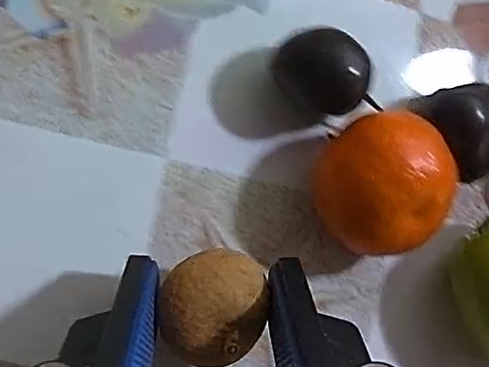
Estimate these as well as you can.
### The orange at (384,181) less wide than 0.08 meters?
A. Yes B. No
A. Yes

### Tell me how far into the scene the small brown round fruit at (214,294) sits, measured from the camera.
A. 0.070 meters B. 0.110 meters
B. 0.110 meters

